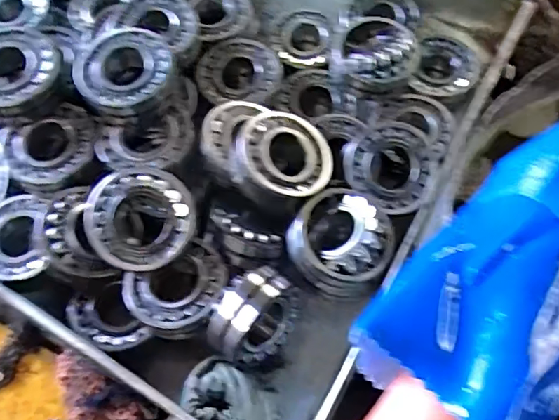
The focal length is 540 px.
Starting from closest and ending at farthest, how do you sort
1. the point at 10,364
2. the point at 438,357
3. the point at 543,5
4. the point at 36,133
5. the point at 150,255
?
the point at 438,357 → the point at 150,255 → the point at 36,133 → the point at 10,364 → the point at 543,5

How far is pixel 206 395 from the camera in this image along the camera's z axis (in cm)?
57.9

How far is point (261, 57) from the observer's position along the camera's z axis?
72.6 cm

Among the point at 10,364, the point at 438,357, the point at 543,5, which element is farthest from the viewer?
the point at 543,5

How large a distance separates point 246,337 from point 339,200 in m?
0.190

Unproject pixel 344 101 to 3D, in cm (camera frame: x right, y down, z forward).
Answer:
(9.0, -15.1, 75.5)

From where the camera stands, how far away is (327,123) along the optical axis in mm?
702

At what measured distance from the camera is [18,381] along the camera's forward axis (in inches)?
29.28

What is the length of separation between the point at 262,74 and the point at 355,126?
0.141 m

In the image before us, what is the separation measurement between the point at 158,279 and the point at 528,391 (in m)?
0.459

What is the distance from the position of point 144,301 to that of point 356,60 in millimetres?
412

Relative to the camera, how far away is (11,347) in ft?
2.478

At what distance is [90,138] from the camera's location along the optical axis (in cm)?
63.5

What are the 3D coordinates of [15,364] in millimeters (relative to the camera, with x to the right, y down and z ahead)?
(-370, 216, 757)

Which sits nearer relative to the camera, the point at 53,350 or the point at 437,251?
the point at 437,251

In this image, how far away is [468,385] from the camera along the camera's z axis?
243mm

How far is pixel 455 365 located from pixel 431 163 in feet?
1.534

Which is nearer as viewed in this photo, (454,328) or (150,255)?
(454,328)

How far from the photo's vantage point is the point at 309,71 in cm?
76.2

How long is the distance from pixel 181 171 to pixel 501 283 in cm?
47.3

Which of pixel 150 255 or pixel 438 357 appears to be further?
pixel 150 255

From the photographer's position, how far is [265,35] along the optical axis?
816 millimetres

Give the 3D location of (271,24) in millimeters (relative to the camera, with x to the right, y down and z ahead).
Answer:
(-11, -275, 801)
